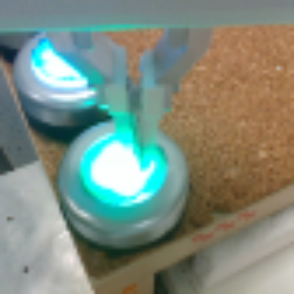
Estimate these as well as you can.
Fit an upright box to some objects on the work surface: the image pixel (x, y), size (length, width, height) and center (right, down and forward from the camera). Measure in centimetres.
silver round push light: [113, 197], [6.5, 5.8, 4.2], [-1.3, 2.3, 19.4] cm

